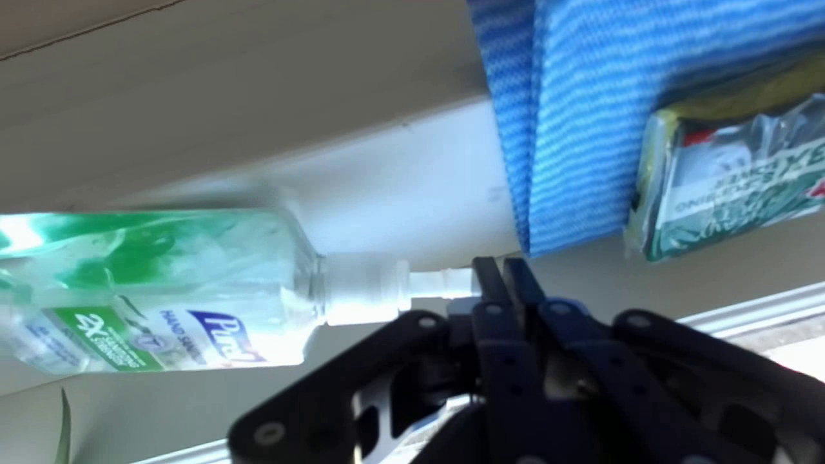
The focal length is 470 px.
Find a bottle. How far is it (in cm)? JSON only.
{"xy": [198, 289], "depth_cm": 15.9}
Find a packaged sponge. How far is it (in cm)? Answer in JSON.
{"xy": [731, 166], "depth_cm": 16.5}
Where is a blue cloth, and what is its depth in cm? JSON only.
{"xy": [591, 60], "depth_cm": 14.5}
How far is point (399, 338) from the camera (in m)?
0.113
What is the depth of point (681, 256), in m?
0.214
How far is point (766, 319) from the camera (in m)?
0.212
